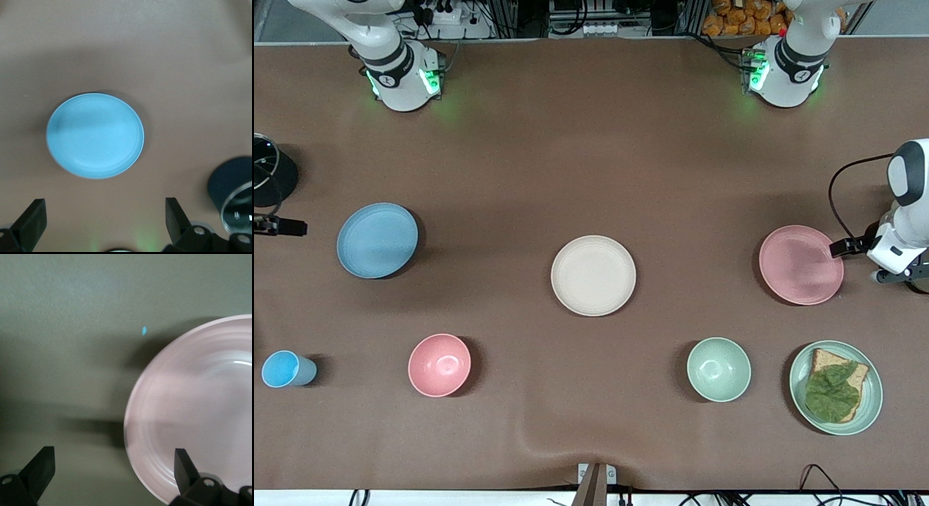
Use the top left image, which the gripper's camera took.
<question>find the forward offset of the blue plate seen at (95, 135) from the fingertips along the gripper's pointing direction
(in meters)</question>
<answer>0.275</answer>
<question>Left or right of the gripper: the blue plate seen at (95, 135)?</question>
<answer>left</answer>
